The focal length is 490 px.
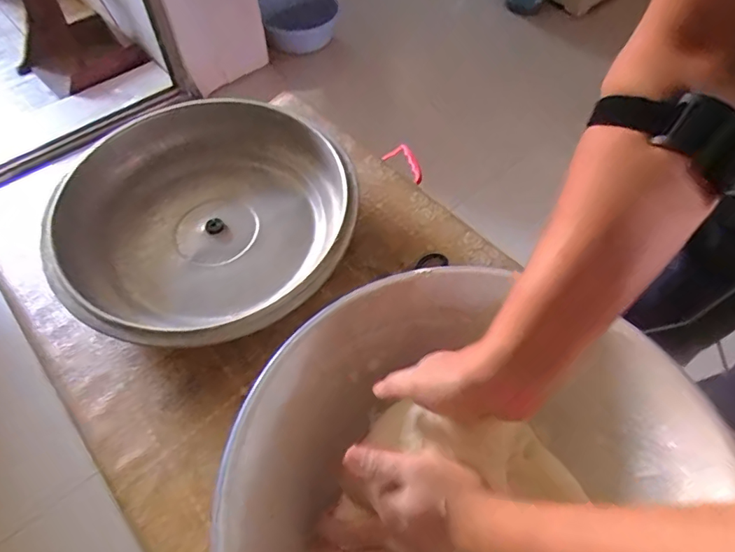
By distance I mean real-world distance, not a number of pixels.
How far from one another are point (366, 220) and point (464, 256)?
5.53 inches

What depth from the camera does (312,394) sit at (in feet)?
1.445

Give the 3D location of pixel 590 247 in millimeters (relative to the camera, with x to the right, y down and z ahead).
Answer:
(142, -18, 312)

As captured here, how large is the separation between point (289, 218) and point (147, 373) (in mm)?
264

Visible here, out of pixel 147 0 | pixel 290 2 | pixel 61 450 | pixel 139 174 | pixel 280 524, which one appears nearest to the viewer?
pixel 280 524

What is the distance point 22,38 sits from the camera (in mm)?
1771

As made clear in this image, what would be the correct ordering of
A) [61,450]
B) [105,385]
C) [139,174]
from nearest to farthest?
[105,385] → [139,174] → [61,450]

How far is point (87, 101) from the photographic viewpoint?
63.24 inches

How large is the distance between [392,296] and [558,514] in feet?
0.715

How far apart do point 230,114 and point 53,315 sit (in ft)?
1.146

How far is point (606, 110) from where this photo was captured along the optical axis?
0.339m

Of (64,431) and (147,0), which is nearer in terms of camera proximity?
(64,431)

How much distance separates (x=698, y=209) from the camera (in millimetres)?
312

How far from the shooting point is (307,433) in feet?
1.432

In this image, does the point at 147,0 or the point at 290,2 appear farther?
the point at 290,2

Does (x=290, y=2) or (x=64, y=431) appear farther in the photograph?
(x=290, y=2)

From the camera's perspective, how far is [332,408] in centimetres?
46.3

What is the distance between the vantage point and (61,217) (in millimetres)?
595

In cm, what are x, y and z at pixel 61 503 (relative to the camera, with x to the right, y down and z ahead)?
(-59.0, 43.7, 94.5)

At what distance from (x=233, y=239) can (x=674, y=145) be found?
495 millimetres

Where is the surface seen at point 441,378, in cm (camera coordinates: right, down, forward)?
(5.2, 7.3, 34.8)

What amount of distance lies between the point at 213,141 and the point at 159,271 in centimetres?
21.2

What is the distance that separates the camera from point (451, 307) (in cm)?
48.1
